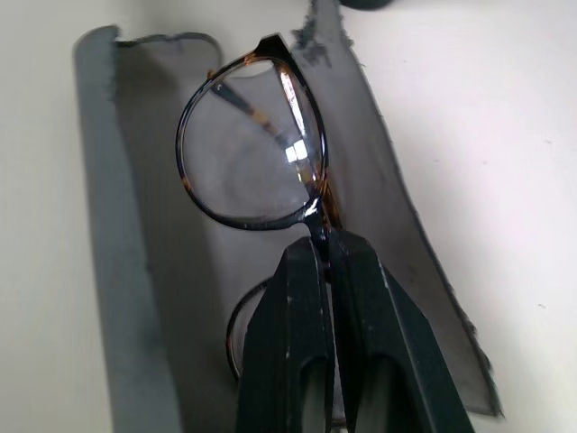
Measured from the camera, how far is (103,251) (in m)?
0.117

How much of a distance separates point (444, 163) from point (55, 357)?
16.3cm

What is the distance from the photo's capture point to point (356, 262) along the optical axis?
0.242ft

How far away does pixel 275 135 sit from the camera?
0.382 feet

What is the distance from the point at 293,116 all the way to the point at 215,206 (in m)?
0.038

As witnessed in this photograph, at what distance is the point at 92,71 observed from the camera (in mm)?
144

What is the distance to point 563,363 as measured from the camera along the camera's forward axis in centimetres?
13.2

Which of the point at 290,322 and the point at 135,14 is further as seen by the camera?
the point at 135,14

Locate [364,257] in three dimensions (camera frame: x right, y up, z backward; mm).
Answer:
(17, -9, -76)

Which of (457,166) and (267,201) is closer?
(267,201)

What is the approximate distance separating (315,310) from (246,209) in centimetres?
5.4

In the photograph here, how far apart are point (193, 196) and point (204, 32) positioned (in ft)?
0.316

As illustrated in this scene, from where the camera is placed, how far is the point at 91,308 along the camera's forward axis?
0.365 feet

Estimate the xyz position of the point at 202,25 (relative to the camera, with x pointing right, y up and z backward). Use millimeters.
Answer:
(-40, 92, -170)

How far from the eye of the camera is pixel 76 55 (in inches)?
5.75

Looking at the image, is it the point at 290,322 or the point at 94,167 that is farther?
the point at 94,167

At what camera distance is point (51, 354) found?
0.349ft

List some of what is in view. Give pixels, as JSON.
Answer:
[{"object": "wire-framed glasses", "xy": [253, 162]}]
